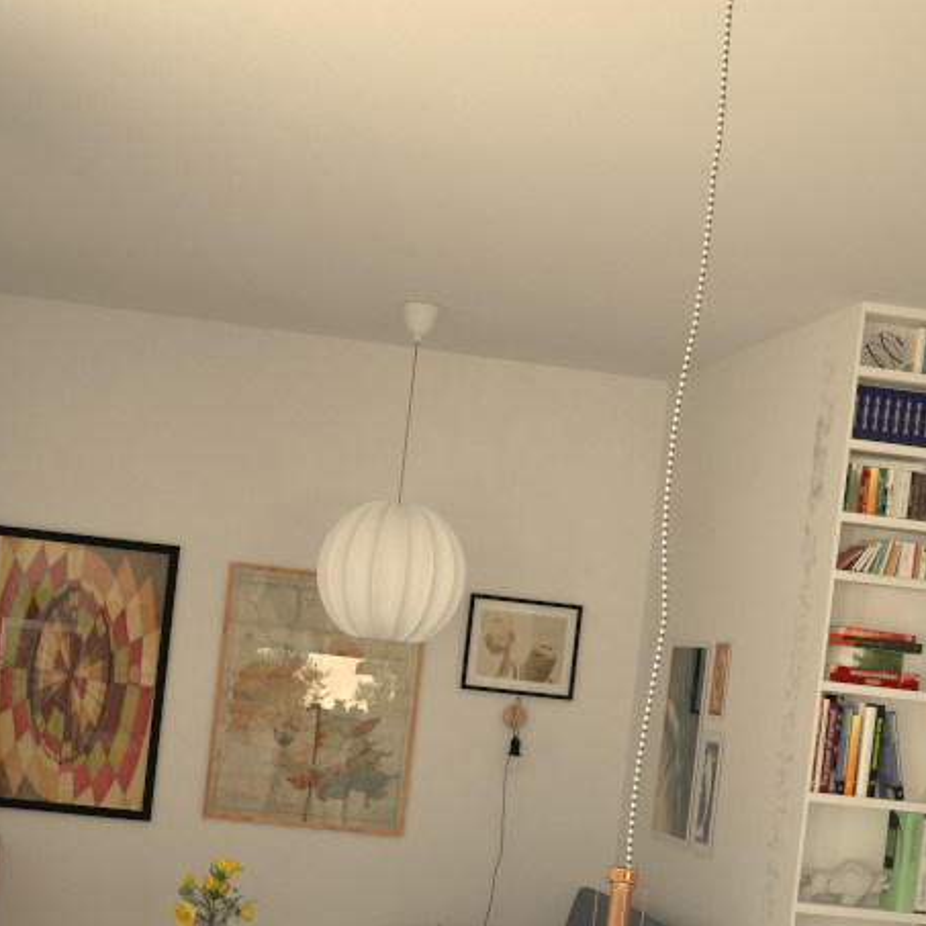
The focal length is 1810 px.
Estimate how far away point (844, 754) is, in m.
5.88
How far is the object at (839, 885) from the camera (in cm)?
588.1
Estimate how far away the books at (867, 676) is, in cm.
589.5
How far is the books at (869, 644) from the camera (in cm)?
591.4
